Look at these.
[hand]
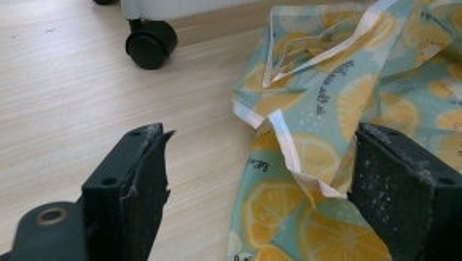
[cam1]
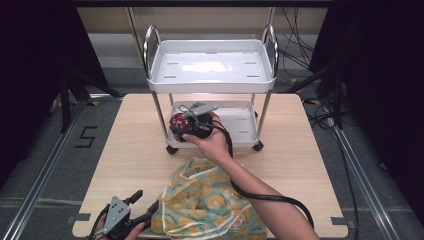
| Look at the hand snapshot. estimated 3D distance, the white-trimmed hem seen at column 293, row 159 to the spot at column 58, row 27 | 30.0 cm. |
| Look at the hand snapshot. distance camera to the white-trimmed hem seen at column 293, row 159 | 14.1 cm. |
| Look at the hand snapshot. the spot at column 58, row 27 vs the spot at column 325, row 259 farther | The spot at column 58, row 27. |
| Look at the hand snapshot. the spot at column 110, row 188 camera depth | 6.9 cm. |
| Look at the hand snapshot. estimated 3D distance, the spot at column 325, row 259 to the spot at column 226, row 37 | 23.5 cm. |
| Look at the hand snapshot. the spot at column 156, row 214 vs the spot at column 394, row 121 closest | The spot at column 156, row 214. |
